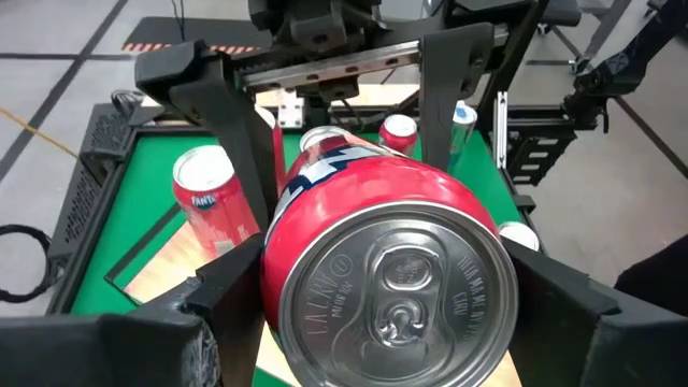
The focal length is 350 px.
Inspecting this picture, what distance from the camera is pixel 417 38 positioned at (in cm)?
15.4

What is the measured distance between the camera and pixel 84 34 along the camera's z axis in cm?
249.0

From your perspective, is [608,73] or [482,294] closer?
[482,294]

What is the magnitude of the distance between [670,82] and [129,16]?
4.125 m

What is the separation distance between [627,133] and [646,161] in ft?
0.799

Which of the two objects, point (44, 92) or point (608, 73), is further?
point (44, 92)

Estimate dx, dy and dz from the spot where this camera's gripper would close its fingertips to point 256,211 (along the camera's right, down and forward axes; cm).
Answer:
(-5.1, -1.3, 4.9)

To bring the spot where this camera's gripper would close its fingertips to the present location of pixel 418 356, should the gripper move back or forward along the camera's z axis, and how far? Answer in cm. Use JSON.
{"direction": "back", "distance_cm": 2.5}

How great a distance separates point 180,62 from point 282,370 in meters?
0.280

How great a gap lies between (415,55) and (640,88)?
319.1 centimetres

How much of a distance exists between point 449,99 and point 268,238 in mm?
99

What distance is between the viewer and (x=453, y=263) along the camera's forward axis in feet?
0.267

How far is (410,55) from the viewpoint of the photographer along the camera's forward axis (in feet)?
0.516

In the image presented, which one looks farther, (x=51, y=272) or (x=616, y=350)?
(x=51, y=272)

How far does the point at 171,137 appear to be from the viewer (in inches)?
27.71

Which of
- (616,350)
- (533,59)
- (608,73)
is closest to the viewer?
(616,350)

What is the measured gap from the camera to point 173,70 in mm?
151

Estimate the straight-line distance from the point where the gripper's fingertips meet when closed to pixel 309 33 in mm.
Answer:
98

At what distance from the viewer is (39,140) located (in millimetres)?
1832

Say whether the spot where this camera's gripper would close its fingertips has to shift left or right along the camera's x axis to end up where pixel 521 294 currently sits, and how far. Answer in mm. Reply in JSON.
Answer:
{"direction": "right", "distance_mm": 35}

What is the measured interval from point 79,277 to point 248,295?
1.858 ft

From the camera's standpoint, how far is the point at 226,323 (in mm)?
77

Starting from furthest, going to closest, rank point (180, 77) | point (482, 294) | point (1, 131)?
1. point (1, 131)
2. point (180, 77)
3. point (482, 294)

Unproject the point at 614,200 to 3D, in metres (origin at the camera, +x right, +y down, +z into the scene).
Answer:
(1.408, 0.018, 1.813)

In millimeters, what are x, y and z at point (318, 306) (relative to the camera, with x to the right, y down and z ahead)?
(-6, 25, 80)

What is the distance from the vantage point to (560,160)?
6.484 feet

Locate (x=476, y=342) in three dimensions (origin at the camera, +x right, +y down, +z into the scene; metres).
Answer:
(0.032, 0.036, 0.086)
